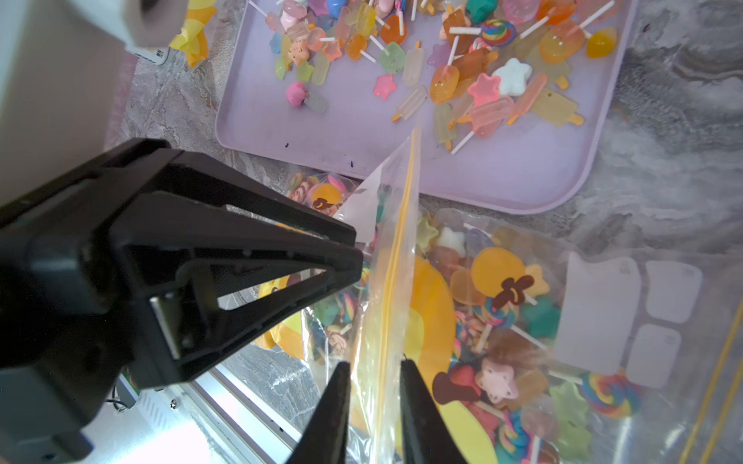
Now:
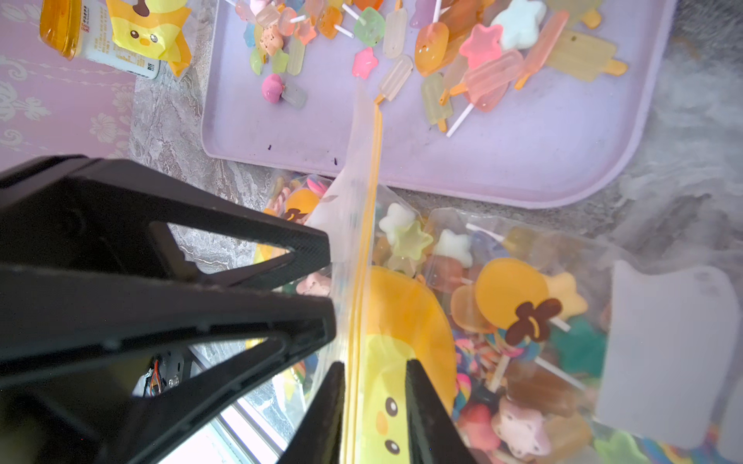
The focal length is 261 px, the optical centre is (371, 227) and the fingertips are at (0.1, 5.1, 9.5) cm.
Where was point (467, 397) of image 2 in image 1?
[457, 358]
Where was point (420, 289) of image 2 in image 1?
[429, 268]
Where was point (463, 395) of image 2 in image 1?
[455, 356]
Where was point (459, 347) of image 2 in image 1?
[456, 316]
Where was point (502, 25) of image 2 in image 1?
[501, 77]
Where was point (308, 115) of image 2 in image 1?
[328, 121]
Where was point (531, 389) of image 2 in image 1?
[506, 350]
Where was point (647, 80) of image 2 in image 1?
[596, 131]
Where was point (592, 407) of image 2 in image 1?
[549, 362]
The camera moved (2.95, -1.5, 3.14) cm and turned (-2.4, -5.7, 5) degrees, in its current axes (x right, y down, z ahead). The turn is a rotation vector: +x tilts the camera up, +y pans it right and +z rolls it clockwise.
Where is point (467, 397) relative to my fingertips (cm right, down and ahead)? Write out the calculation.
Match in image 1: (457, 358)
Lens distortion: small
Without the rotation = (457, 358) rotated by (2.4, 5.7, -5) degrees = (496, 340)
Shift in y = 340 - 397 = -57 px
Pixels from centre = 340 - 227 = 113 px
Depth = (focal length · move down - pixels from centre · move ahead) / shift = (261 · (-1.5) - 113 · 3.14) / (-57) = (-391.5 - 354.82) / (-57) = -746.32 / (-57) = 13.1 cm
Right of the camera ≈ 4.8 cm
Down from the camera ≈ 8.0 cm
From the fingertips = (right, down, depth) - fingertips = (4.8, 8.0, 13.1) - (0.1, 5.1, 9.5) = (4.7, 2.9, 3.6) cm
Between the fingers? no
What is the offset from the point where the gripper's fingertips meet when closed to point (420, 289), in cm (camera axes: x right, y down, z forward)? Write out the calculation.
Match in image 1: (429, 268)
Lens distortion: small
Without the rotation = (429, 268) rotated by (2.4, 5.7, -5) degrees = (460, 251)
Shift in x = 460 - 420 = 40 px
Pixels from centre = 460 - 371 = 89 px
Depth = (focal length · move right - pixels from centre · move ahead) / shift = (261 · 2.95 - 89 · 3.14) / 40 = (769.95 - 279.46) / 40 = 490.49 / 40 = 12.3 cm
Right of the camera ≈ 2.3 cm
Down from the camera ≈ 2.7 cm
From the fingertips = (right, down, depth) - fingertips = (2.3, 2.7, 12.3) - (0.1, 5.1, 9.5) = (2.2, -2.4, 2.8) cm
Between the fingers? no
